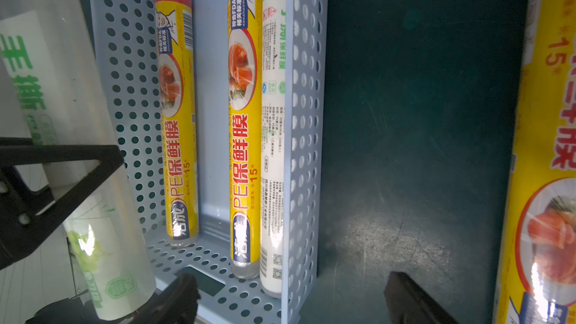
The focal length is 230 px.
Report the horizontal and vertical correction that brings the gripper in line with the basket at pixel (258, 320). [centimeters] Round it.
3 left, then 12 down
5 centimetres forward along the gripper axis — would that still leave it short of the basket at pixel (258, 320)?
Yes
